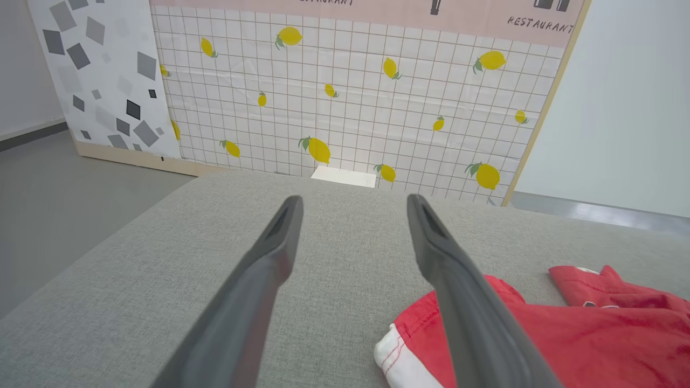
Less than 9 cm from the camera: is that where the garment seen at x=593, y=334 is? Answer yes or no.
No
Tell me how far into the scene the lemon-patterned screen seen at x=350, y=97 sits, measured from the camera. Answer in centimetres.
83.6 cm
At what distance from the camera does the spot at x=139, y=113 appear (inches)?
39.3 in
